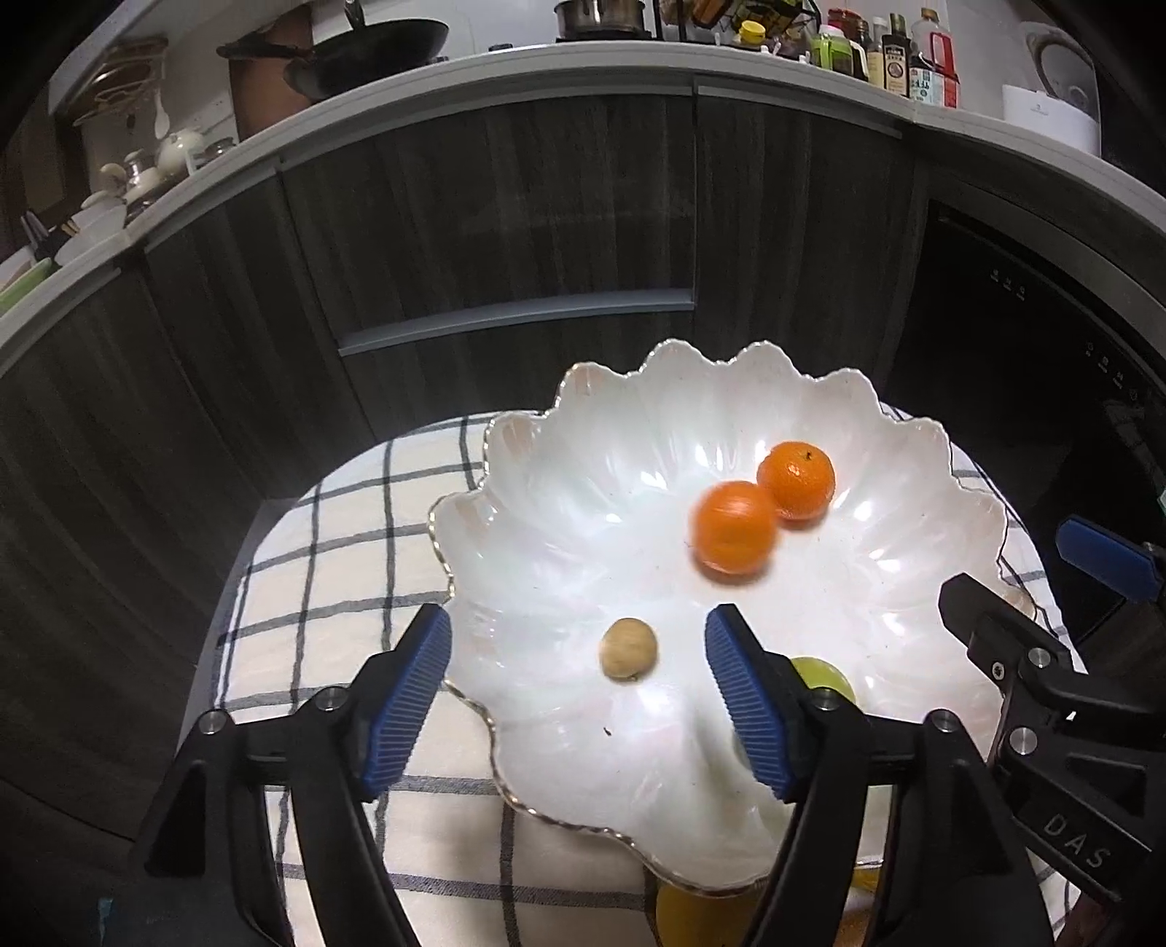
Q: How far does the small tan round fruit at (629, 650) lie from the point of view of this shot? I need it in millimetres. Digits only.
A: 181
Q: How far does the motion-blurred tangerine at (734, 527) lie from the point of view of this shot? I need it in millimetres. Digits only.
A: 204
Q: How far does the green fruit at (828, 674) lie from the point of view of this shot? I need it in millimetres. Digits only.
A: 142
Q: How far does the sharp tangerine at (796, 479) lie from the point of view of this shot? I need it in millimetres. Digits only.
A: 223
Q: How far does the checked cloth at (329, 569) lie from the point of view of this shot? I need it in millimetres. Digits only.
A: 260
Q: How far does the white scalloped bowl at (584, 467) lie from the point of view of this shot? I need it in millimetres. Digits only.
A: 258
